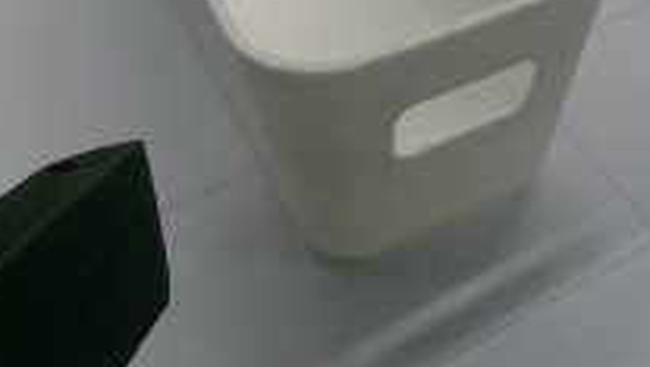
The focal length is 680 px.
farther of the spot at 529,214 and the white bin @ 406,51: The spot at 529,214.
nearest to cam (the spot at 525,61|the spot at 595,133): The spot at 525,61.
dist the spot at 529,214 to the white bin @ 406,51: 103 millimeters.
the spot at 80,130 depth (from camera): 267 millimeters.
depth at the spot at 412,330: 205 millimeters.
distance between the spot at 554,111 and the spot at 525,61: 34 millimeters.
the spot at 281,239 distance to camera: 230 millimeters.
